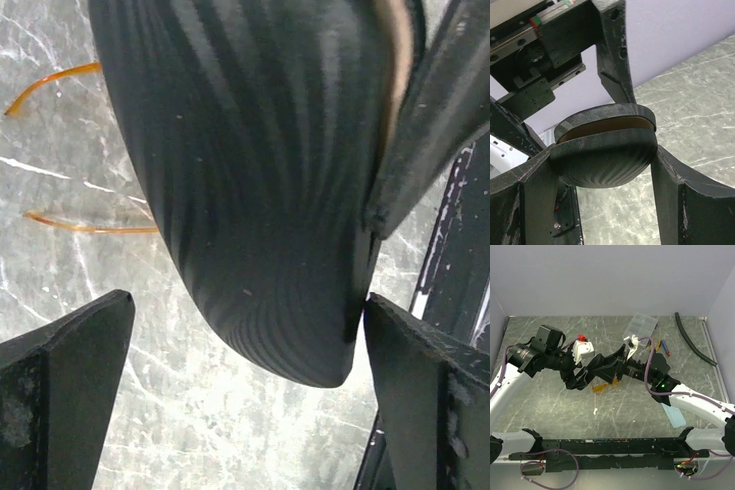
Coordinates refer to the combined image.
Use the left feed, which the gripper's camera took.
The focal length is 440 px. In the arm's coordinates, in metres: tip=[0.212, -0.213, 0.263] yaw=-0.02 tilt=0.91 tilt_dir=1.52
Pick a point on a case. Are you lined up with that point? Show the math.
Case: at (261, 184)
Spot straight below the gripper: (246, 299)
Offset right in the image ≈ 0.003 m
Offset up in the image ≈ 0.029 m
Image right, in the arm's axes = (cos(yaw), sin(yaw)) = (cos(-0.02), sin(-0.02)) = (1.000, -0.020)
Image up, in the arm's axes = (-sin(yaw), cos(yaw)) = (0.020, 1.000)
Move = offset right × image right + offset up × image up = 0.003 × (1.000, -0.020) + 0.029 × (0.020, 1.000) = (0.004, 0.029) m
Goal = tip + move = (0.212, -0.213) + (0.004, 0.029) = (0.216, -0.184) m
Distance to move = √(0.004² + 0.029²) = 0.029 m
Lined up (within 0.02 m)? 0.029 ≥ 0.02, so no
